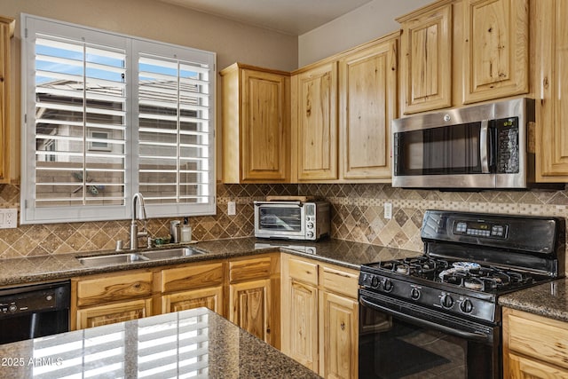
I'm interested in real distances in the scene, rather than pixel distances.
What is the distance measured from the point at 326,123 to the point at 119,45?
1583 mm

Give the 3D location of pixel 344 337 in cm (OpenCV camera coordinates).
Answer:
(36, 88, 250)

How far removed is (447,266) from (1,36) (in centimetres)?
277

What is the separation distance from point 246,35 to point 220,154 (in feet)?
3.53

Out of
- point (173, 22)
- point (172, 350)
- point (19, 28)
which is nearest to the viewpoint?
point (172, 350)

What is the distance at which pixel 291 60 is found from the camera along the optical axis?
12.8ft

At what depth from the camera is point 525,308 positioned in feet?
5.23

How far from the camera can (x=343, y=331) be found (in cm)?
252

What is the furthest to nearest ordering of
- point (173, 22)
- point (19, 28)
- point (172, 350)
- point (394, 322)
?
point (173, 22) → point (19, 28) → point (394, 322) → point (172, 350)

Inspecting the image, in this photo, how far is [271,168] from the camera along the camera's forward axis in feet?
11.1

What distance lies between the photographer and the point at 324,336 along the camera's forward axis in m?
2.67

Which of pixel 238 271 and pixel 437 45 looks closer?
pixel 437 45

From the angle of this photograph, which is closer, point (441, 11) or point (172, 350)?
point (172, 350)

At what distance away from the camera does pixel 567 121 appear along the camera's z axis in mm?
1806

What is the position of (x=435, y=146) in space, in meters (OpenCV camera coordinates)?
(0.83, -0.23, 2.31)

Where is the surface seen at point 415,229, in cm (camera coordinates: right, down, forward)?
(89, 27, 283)

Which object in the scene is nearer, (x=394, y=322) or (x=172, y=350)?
(x=172, y=350)

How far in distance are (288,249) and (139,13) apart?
6.73 ft

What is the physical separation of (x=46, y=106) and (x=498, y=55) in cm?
263

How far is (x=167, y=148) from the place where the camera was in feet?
10.5

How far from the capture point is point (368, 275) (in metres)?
2.27

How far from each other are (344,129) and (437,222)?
0.90 m

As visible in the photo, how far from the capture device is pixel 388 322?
84.1 inches
